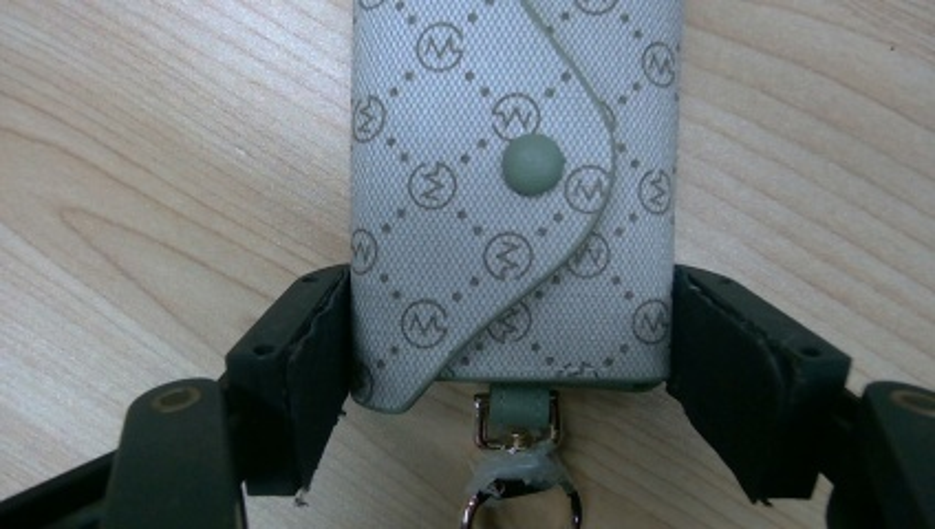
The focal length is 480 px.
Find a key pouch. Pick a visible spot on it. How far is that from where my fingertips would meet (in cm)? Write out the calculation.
Where the fingertips would meet: at (504, 292), depth ≈ 11.2 cm
Key pouch: at (512, 188), depth ≈ 7.2 cm
Forward = object depth - fingertip depth = 7.2 - 11.2 = -4.0 cm
Right of the fingertips ≈ -0.2 cm
Down from the fingertips ≈ -1.8 cm
Straight-line distance = sqrt(forward^2 + right^2 + down^2) = sqrt((-4.0)^2 + (-0.2)^2 + (-1.8)^2) = 4.4 cm
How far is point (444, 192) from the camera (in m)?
0.073
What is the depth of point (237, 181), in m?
0.107
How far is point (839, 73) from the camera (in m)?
0.106
